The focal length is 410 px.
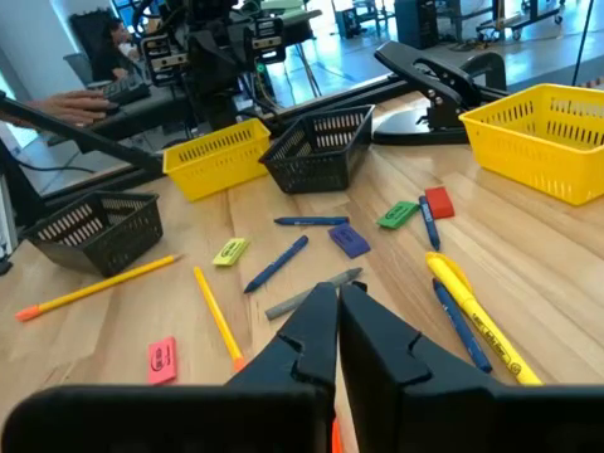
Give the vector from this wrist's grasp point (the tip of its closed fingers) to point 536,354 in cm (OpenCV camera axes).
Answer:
(12.9, 5.6, 13.1)

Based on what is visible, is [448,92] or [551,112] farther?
[448,92]

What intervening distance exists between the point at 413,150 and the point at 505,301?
28.8 cm

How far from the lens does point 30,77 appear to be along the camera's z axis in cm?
435.3

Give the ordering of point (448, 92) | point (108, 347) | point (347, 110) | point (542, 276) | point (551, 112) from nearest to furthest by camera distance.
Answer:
1. point (542, 276)
2. point (108, 347)
3. point (551, 112)
4. point (448, 92)
5. point (347, 110)

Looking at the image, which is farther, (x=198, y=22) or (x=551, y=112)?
(x=198, y=22)

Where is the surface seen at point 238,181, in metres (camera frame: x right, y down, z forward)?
(-0.090, -0.063, 0.583)

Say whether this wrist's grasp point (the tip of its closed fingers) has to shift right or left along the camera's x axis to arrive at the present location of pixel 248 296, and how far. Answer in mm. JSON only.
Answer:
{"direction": "left", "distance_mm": 58}

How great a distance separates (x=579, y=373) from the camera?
22.3cm

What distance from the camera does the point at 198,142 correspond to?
0.643 meters

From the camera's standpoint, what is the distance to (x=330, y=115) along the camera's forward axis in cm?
58.1

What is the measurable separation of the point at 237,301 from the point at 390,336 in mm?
299

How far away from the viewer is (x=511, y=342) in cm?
25.2

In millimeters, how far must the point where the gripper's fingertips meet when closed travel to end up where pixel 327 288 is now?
10

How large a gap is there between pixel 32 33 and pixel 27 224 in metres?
4.660

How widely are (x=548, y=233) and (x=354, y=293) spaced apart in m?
0.294

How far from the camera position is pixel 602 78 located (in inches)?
103.45

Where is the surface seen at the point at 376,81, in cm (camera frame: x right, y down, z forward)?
(14.4, -27.9, 78.8)

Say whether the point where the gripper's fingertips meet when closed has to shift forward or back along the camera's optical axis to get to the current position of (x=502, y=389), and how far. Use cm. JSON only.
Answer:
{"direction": "back", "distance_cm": 7.2}

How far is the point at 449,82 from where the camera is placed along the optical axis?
54.6 centimetres

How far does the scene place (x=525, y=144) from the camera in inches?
14.07

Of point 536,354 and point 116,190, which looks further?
point 116,190

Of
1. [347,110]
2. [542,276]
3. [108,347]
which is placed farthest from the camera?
[347,110]

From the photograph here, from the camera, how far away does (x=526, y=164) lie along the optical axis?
14.61 inches

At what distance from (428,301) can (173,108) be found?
942 mm

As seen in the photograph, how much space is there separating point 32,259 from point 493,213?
1.919 ft

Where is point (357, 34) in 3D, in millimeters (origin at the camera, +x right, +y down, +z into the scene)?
(714, -2446, 5222)
